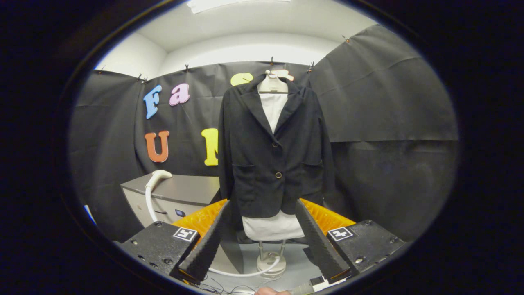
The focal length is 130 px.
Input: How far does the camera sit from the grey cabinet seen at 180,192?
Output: 41.8 centimetres
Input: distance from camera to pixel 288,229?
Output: 47.3 centimetres
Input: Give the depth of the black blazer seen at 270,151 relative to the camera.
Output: 46.7 centimetres
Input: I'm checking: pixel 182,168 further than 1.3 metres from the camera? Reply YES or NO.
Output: NO
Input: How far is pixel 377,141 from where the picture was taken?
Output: 43.2 centimetres
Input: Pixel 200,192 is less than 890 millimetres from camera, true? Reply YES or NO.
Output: YES
